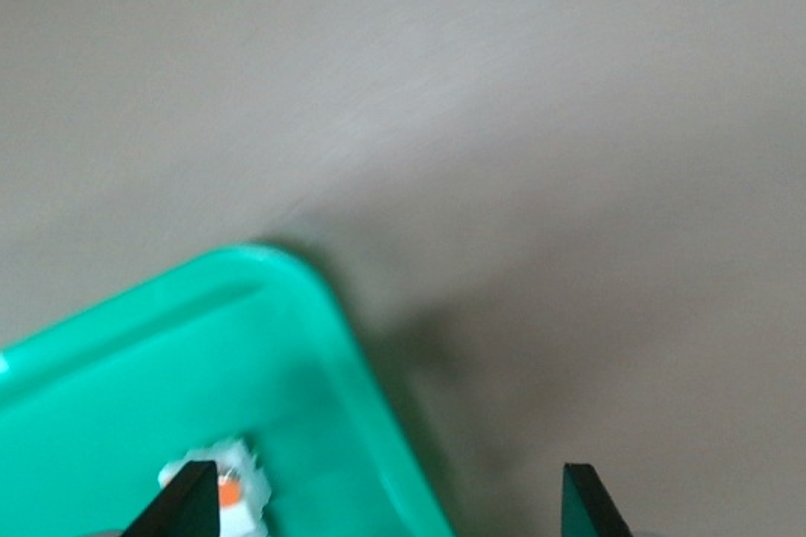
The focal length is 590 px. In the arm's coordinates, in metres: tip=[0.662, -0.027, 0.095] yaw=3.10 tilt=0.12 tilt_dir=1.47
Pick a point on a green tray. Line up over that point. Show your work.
Green tray: pixel (79, 415)
Spot straight below the gripper: (408, 347)
Error right in the image: about -0.153 m
Error up in the image: about -0.029 m
Image right, in the arm's axes = (cos(yaw), sin(yaw)) = (cos(3.10), sin(3.10)) = (-0.999, 0.042)
Image up, in the arm's axes = (-sin(yaw), cos(yaw)) = (-0.042, -0.999)
Move = error right * image right + error up * image up = -0.153 * (-0.999, 0.042) + (-0.029) * (-0.042, -0.999) = (0.154, 0.023) m
New position = tip + move = (0.662, -0.027) + (0.154, 0.023) = (0.816, -0.004) m
Length of the move = sqrt(0.154^2 + 0.023^2) = 0.156 m
Already lined up (within 0.02 m)? 0.156 >= 0.02, so no
